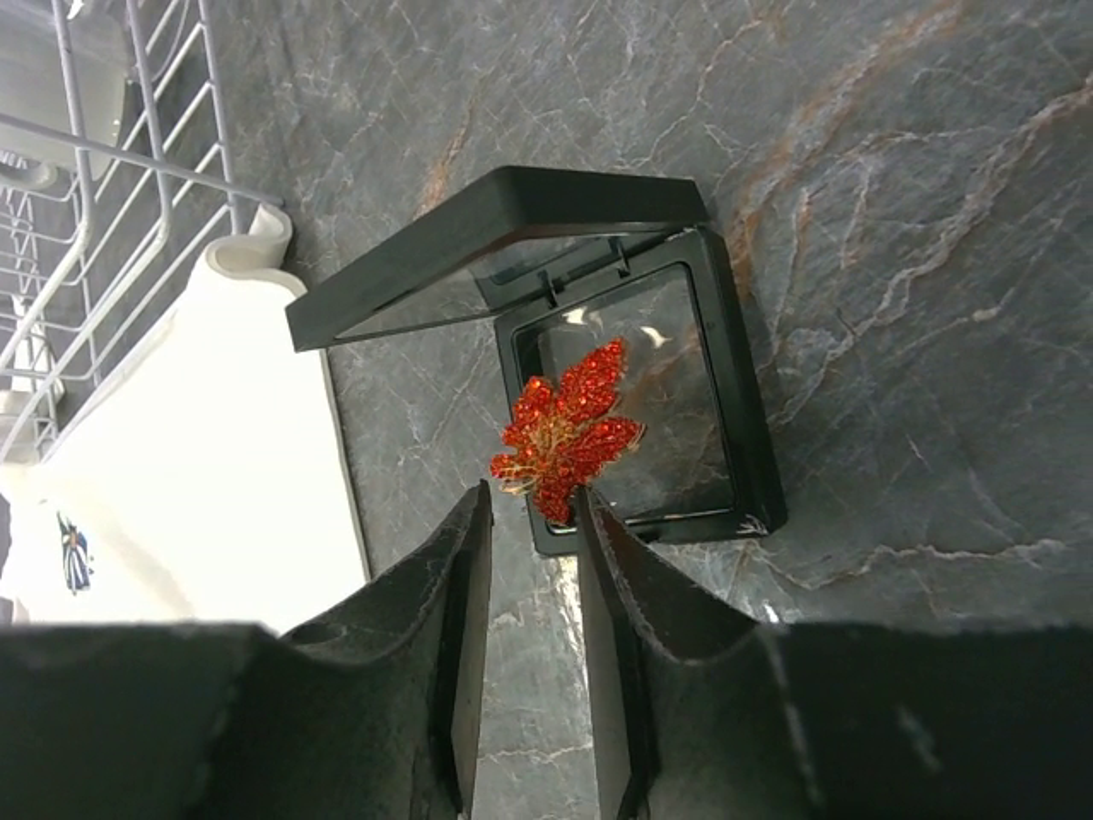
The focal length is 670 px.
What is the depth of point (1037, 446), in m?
0.12
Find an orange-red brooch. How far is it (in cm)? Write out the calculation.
Location: (564, 434)
Opposite edges: (513, 490), (624, 365)
Span in the image = √((624 - 513)² + (490 - 365)²) = 167 px
Real span ≈ 4.0 cm
Depth = focal length × real span / span in the image = 670 × 4.0 / 167 = 16.0 cm
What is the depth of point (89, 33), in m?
0.32
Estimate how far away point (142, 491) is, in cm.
40.1
